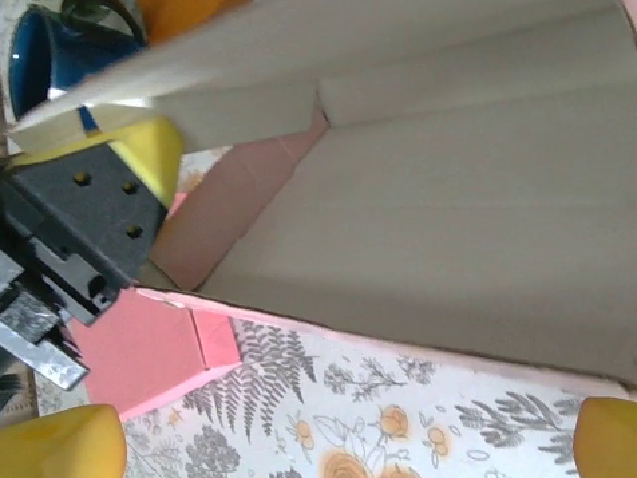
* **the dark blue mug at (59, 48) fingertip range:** 14.3 inches.
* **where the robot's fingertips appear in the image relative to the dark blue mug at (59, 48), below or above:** Below.
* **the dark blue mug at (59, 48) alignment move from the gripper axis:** Left: 7.6 inches, up: 1.3 inches.
